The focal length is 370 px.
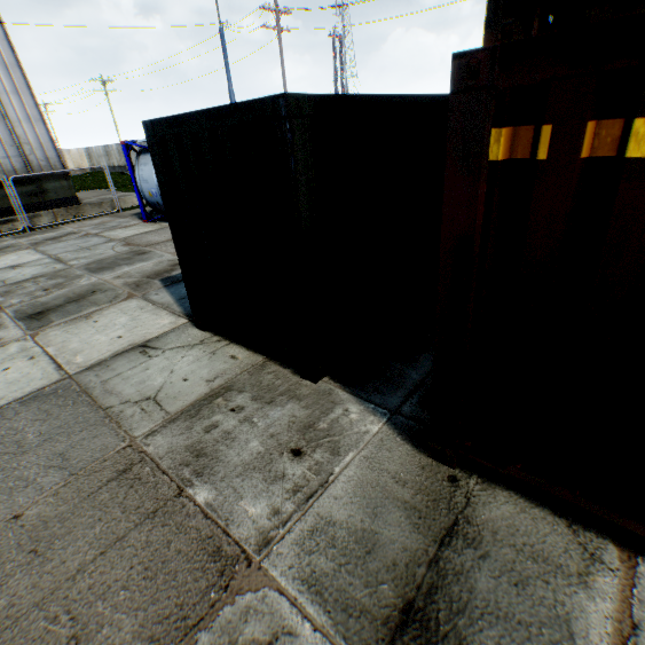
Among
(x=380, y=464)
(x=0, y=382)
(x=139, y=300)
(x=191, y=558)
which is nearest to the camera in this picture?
(x=191, y=558)

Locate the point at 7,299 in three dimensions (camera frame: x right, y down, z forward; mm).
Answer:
(-6892, -506, 7889)

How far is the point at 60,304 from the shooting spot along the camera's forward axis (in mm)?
7393

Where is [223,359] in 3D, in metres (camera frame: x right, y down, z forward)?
(-1.37, 0.50, 5.05)

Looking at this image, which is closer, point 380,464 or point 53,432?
point 380,464

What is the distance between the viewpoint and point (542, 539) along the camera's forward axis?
265 cm

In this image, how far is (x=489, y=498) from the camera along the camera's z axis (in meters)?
2.95

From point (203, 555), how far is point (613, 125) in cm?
358

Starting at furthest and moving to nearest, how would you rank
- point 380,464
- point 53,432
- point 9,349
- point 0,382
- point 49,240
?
1. point 49,240
2. point 9,349
3. point 0,382
4. point 53,432
5. point 380,464

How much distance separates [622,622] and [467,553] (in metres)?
0.84

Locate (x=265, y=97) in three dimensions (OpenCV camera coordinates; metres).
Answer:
(-0.50, -1.96, 3.13)

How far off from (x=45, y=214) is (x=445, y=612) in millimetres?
20506

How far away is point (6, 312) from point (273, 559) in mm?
7776

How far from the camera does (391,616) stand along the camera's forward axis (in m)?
2.31

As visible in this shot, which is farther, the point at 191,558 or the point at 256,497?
the point at 256,497

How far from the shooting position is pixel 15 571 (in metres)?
2.72

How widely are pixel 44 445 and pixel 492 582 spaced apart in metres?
4.28

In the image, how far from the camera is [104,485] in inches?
131

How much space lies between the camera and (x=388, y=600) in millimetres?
2388

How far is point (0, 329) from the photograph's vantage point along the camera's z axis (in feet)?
21.4

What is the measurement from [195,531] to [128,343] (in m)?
3.69

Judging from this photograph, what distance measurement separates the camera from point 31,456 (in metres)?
3.72

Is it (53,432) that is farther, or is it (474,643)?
(53,432)
